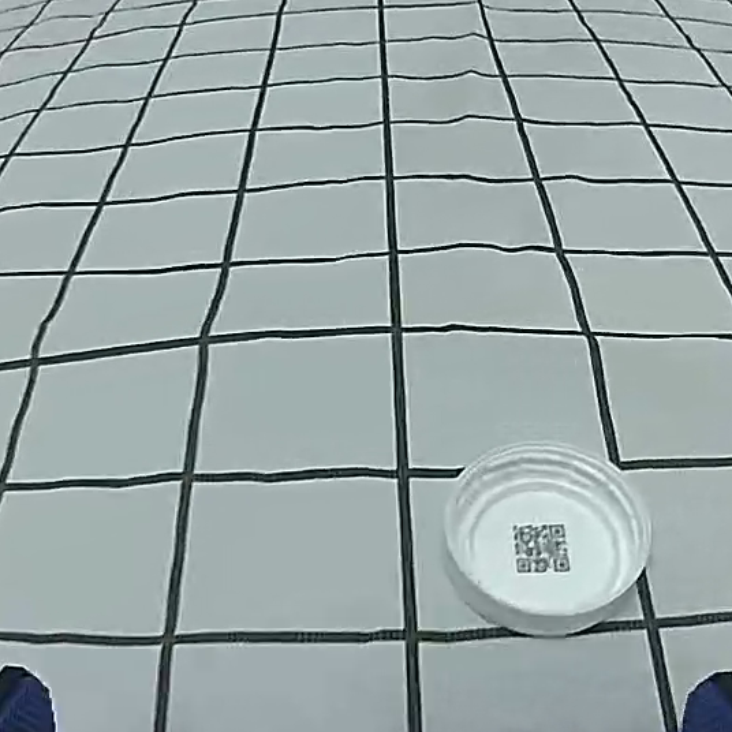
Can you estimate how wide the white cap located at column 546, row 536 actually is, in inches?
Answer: 1.6 in
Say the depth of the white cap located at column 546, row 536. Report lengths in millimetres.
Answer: 165 mm
